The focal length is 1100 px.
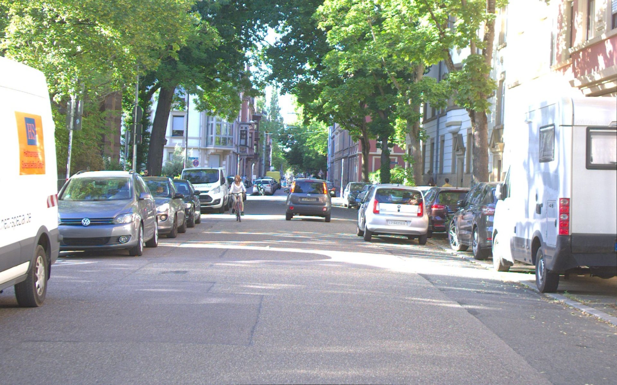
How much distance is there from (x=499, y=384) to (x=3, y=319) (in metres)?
5.17

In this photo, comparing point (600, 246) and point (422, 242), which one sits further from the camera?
point (422, 242)

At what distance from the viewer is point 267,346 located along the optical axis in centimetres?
981

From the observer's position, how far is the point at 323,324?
11273mm

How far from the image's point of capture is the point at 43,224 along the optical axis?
11915 millimetres

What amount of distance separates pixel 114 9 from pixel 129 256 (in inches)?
229

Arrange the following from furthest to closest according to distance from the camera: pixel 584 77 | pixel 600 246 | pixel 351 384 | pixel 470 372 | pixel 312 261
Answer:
pixel 584 77 > pixel 312 261 > pixel 600 246 > pixel 470 372 > pixel 351 384

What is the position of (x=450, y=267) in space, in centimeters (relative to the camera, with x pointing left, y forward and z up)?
(-269, 2051, -146)

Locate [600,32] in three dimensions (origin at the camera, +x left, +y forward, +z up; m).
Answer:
(-7.41, 27.73, 3.90)

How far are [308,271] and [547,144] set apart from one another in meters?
4.19

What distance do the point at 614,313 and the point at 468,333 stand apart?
3280 millimetres

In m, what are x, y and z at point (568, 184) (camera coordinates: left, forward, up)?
(-3.58, 15.02, 0.05)

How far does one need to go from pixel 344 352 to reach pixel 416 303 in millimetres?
4522

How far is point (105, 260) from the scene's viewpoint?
18.9 meters

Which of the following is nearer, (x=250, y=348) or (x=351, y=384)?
(x=351, y=384)

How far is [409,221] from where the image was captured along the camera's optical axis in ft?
91.3

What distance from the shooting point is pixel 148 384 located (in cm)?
781

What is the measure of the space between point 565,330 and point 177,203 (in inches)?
602

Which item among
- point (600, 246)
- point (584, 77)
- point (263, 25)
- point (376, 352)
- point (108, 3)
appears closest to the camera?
point (376, 352)

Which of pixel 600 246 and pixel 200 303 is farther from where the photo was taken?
pixel 600 246

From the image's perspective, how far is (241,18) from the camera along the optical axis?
57.3 metres

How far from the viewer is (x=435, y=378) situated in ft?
28.1

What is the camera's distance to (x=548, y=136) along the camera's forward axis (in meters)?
16.4
